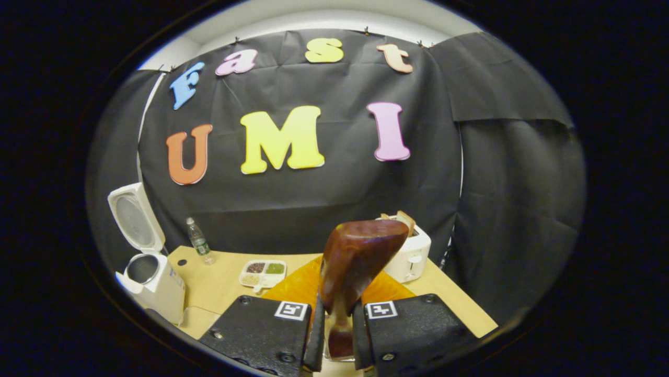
Q1. What's the z-distance of the table @ [209, 283] from the camera? I need it in inches.
A1. 14.5 inches

Q2. Which object has the greater depth, the orange panel @ [302, 285] or point [269, 241]?
A2. Point [269, 241]

Q3. Which of point [229, 216] and point [446, 122] is at the front, depth-wise?
A3. Point [229, 216]

Q4. please estimate depth for point [418, 218]
I need it in inches.
A4. 30.5 inches

Q5. Point [222, 283] closer than 40 inches to the lens? Reply YES or NO.
A5. YES

